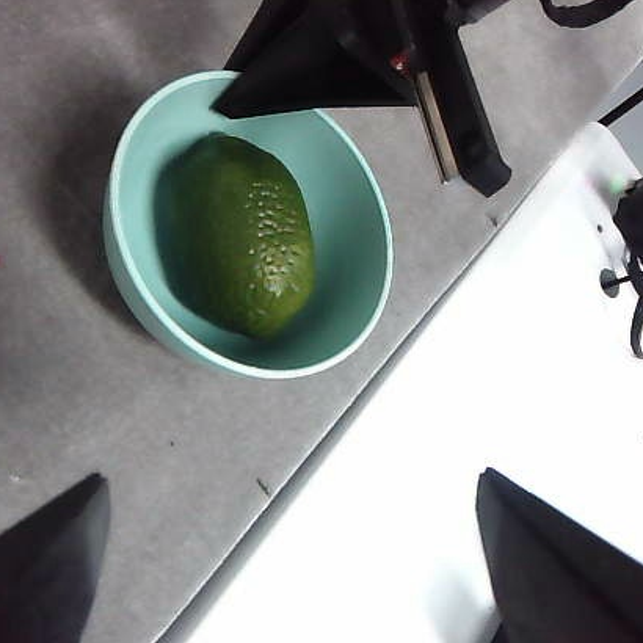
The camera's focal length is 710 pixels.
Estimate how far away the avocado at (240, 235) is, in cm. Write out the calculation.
Actual span ~ 7.8 cm
Edges: (240, 138), (240, 333)
Span in the image = 333 - 138 = 195 px
Depth = focal length * actual span / span in the image = 710 * 7.8 / 195 = 28.4 cm
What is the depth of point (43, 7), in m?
0.297
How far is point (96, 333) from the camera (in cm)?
28.0
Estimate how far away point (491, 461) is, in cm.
38.0
